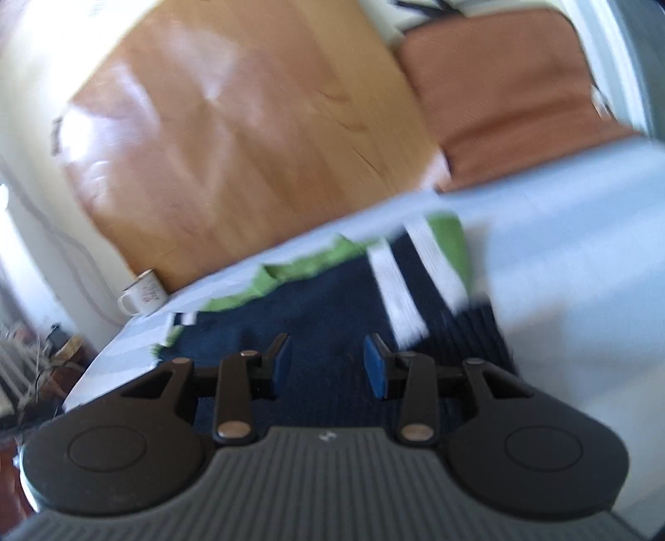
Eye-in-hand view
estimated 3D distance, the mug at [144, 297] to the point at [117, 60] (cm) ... 48.8
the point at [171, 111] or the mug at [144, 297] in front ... point at [171, 111]
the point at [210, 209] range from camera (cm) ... 48.5
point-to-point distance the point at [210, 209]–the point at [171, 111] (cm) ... 18.6
